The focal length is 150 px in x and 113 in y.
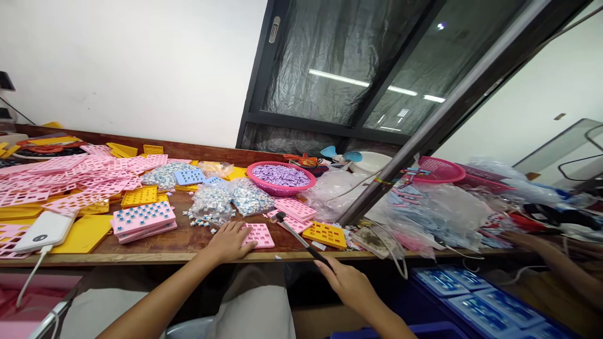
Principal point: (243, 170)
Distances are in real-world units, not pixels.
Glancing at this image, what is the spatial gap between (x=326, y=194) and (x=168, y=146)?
906 mm

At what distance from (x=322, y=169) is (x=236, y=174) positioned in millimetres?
500

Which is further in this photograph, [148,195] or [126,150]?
[126,150]

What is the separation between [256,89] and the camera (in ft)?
2.566

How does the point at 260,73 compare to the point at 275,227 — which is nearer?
the point at 275,227

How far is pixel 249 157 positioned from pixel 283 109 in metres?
0.459

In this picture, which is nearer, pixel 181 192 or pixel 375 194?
pixel 375 194

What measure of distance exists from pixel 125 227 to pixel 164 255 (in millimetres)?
138

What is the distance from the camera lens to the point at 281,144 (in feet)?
3.458

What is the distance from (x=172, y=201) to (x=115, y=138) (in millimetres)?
636

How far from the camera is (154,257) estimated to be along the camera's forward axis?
37.1 centimetres

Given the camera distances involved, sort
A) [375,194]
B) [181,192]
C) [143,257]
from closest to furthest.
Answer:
[143,257] < [375,194] < [181,192]

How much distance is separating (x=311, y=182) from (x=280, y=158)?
13.55 inches

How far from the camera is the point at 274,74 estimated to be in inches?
34.91

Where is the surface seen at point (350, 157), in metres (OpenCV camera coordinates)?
(0.641, -0.102, 0.899)

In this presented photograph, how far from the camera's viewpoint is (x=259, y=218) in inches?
22.63

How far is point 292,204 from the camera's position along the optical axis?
622 mm

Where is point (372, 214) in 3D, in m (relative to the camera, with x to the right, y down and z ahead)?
(0.510, 0.233, 0.590)

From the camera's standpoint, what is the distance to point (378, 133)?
1048 millimetres

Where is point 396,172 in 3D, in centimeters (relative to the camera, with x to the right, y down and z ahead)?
(46.2, 1.0, 45.1)

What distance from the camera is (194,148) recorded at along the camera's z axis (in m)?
0.895

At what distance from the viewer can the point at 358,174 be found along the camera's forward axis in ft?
3.018

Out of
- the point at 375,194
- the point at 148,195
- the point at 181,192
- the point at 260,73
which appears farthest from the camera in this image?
the point at 260,73
